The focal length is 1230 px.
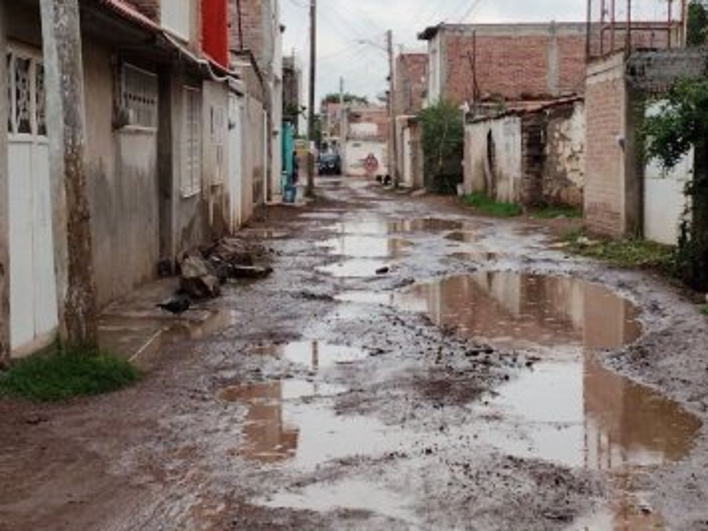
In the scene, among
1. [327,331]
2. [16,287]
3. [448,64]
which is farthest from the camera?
[448,64]

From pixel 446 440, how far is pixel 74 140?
11.3ft

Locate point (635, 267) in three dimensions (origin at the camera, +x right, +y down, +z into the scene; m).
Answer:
(4.05, 0.03, 17.52)

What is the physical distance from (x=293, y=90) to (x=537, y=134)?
92.5 ft

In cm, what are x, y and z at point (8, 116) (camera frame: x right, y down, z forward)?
(-255, -111, 933)

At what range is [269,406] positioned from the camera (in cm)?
836

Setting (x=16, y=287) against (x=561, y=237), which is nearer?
(x=16, y=287)

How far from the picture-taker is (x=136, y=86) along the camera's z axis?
14.5 m

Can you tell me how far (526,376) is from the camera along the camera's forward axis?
9375mm

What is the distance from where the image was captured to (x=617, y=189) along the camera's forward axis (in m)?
22.2

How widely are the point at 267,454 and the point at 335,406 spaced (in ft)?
4.34

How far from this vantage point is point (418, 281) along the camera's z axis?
637 inches

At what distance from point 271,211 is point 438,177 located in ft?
48.2

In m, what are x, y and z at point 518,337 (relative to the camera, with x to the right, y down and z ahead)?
(1.53, 0.67, 11.39)

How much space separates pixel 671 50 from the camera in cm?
2058

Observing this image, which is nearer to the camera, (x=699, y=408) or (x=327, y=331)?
(x=699, y=408)

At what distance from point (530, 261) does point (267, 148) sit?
19.5m

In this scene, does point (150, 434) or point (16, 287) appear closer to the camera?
point (150, 434)

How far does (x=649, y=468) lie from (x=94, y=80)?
7589mm

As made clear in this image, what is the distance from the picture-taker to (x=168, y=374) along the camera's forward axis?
9.42 meters

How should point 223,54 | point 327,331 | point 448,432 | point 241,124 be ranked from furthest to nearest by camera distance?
point 241,124
point 223,54
point 327,331
point 448,432

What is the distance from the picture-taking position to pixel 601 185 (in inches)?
935

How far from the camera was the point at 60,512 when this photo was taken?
5885 millimetres
